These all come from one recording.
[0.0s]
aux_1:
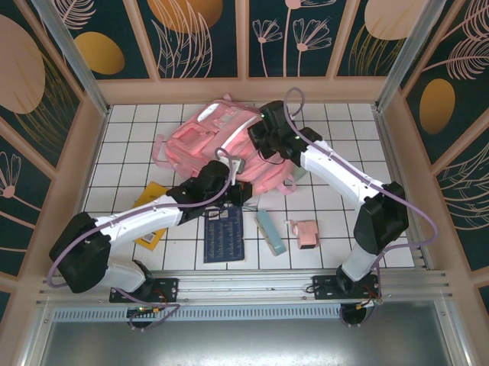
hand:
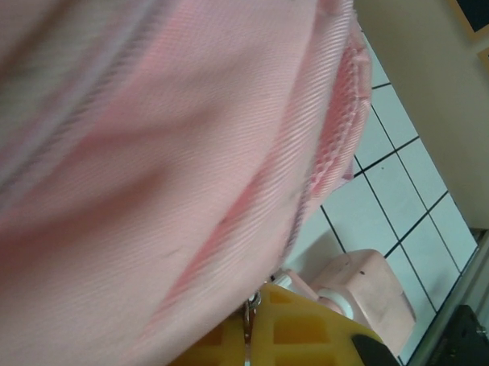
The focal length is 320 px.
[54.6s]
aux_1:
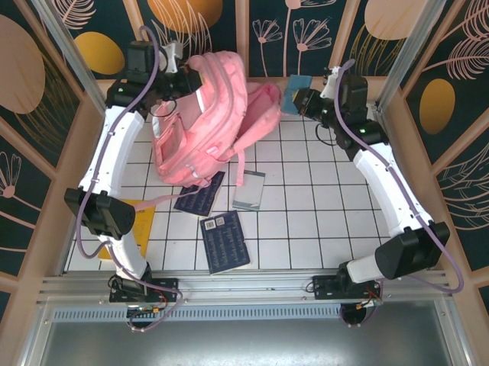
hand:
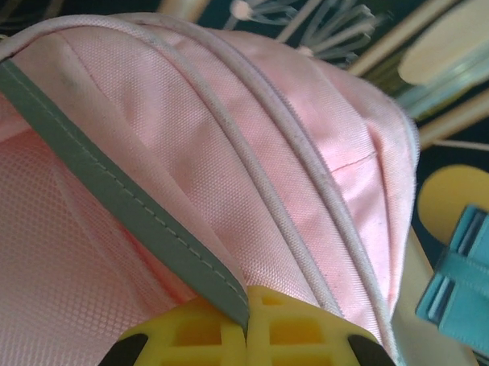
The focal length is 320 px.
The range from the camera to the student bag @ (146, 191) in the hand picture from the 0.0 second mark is 5.4 cm.
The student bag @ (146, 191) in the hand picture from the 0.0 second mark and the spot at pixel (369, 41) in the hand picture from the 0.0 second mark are 66.7 cm apart.
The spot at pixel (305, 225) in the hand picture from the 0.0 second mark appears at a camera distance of 32.2 cm.
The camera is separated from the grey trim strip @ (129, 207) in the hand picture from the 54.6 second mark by 7.3 cm.
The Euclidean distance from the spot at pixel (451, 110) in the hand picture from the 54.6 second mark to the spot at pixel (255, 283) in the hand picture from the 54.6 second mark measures 78.0 cm.
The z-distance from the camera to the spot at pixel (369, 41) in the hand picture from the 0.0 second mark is 60.7 cm.
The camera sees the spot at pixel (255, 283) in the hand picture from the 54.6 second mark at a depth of 9.4 cm.
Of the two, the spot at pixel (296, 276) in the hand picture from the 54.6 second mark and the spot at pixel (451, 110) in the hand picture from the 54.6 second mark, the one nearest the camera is the spot at pixel (296, 276) in the hand picture from the 54.6 second mark.
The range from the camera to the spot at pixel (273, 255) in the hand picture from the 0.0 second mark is 7.2 cm.
